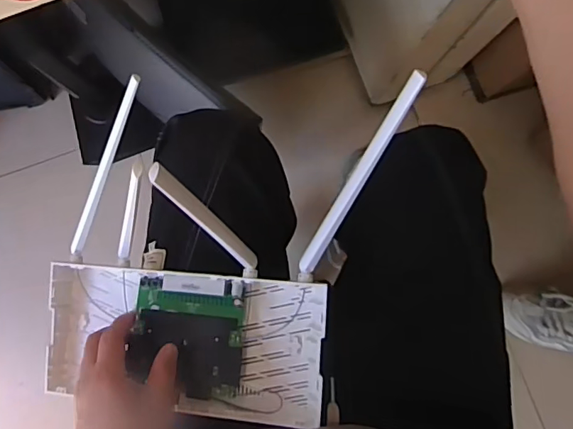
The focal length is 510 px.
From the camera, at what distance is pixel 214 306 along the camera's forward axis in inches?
18.11

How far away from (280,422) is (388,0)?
0.70 m

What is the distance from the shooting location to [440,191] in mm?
588

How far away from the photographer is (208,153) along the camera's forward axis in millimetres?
505

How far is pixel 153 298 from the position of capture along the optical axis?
465mm

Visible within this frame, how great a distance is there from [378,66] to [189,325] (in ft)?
2.37

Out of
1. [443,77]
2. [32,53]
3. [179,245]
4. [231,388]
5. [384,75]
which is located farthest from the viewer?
[443,77]

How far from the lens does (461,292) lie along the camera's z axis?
55.3 centimetres

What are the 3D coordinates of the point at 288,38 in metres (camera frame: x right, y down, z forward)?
(0.000, -0.378, 1.106)

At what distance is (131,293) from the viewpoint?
46.6cm

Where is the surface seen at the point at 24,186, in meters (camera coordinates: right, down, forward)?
(-0.579, -0.062, 1.051)

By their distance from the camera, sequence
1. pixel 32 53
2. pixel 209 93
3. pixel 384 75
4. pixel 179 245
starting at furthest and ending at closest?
pixel 384 75 → pixel 32 53 → pixel 209 93 → pixel 179 245

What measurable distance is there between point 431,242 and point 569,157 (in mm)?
246

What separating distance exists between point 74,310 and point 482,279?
1.369ft

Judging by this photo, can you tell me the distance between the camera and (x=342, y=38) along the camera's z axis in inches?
42.85

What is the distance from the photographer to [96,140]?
1046 millimetres

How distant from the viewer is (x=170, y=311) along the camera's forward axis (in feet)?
1.51

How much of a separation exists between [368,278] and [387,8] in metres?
0.51

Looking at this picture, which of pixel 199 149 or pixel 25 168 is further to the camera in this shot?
pixel 25 168

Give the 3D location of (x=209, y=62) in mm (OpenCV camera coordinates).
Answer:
(-174, -338, 1114)

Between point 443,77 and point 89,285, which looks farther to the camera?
point 443,77

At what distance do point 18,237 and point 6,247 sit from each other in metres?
0.03

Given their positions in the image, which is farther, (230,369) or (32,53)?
(32,53)
